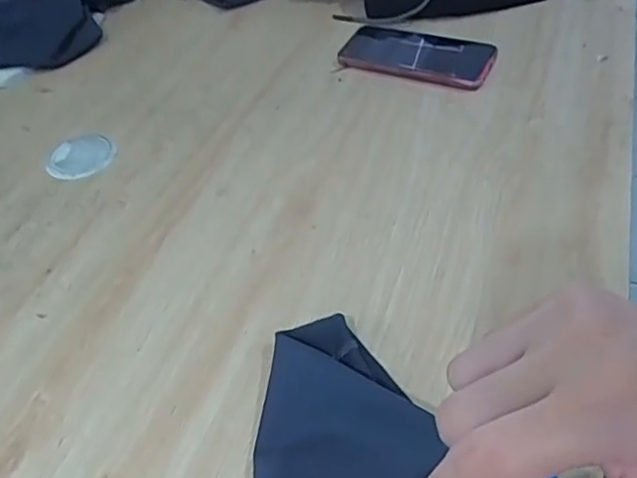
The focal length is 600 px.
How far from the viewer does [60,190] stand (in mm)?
556

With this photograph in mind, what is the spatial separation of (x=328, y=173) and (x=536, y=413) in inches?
15.19

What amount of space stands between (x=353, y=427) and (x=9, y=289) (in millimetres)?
303

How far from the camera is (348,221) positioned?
500mm

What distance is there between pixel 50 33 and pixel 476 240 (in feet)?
1.812

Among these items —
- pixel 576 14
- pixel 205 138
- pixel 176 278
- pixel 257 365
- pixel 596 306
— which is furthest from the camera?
pixel 576 14

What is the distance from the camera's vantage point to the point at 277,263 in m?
0.476

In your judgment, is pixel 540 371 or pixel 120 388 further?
pixel 120 388

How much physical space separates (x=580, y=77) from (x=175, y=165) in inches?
16.63

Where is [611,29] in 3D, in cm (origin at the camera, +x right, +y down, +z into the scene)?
(33.6, -24.1, 68.4)

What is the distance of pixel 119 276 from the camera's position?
1.558 ft

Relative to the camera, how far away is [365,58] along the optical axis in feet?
2.180

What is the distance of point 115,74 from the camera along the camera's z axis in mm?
688

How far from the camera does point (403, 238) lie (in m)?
0.481

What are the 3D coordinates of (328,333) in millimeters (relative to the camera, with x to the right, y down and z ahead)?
(7, 64, 406)

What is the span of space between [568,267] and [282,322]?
0.219 metres

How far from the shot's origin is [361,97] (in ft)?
2.057

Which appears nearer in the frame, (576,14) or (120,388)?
(120,388)

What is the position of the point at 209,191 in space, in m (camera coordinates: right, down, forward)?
(-0.098, -0.043, 0.539)

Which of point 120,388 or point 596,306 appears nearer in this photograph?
point 596,306

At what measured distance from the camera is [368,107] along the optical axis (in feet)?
2.014

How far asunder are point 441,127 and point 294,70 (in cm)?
18.4

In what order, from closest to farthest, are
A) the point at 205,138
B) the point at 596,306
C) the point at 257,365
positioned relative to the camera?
1. the point at 596,306
2. the point at 257,365
3. the point at 205,138
